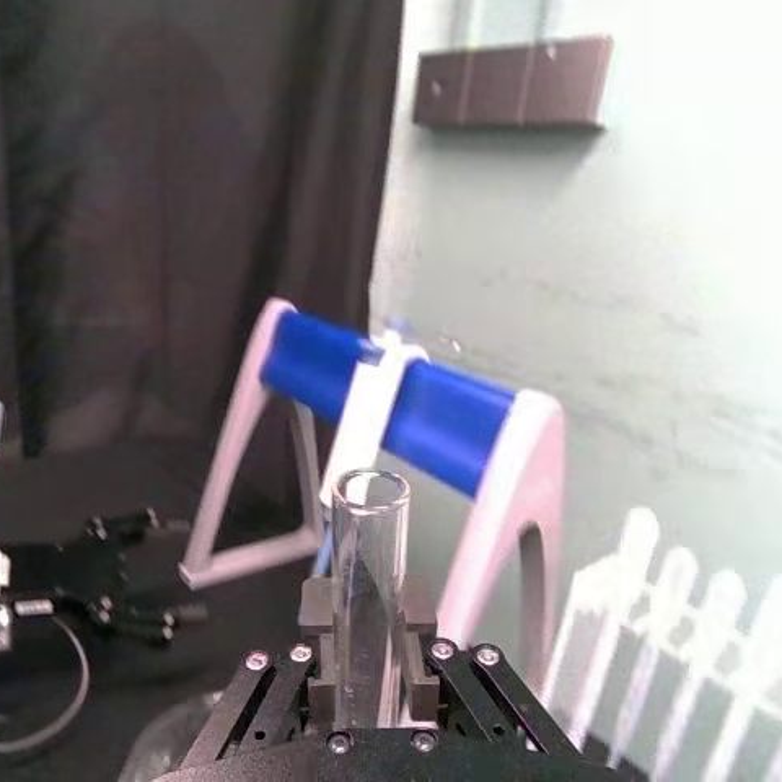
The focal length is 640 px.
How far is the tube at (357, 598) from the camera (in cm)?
14.0
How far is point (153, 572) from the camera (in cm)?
62.9
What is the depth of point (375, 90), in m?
0.875
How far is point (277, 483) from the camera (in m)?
1.046
